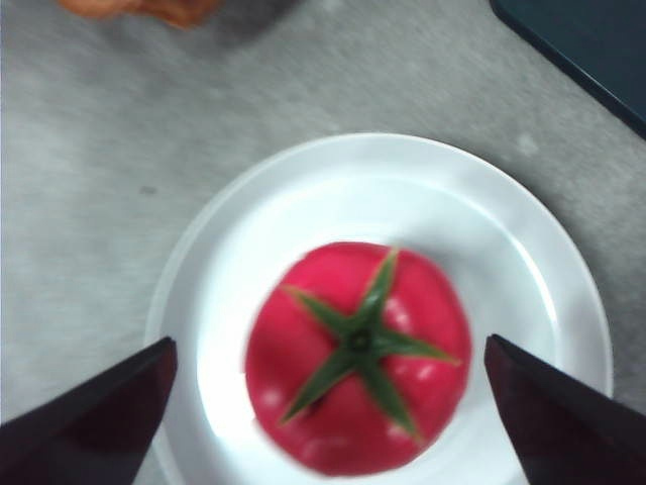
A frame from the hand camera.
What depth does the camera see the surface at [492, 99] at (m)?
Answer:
Roughly 0.207m from the viewpoint.
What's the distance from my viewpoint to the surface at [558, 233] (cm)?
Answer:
17.4cm from the camera.
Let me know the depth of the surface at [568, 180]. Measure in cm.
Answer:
19.2cm from the camera.
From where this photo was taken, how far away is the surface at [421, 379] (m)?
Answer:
It's about 0.135m away.
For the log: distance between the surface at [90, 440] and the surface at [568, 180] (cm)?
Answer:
Somewhere around 19.1cm.
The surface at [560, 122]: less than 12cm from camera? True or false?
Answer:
False
